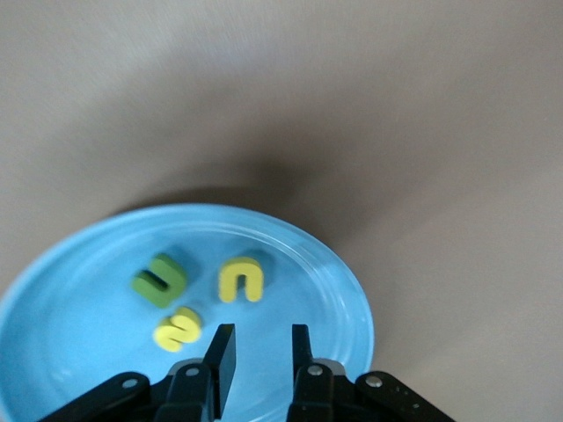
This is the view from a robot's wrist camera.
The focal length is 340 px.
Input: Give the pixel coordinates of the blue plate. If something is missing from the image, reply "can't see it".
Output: (x=352, y=290)
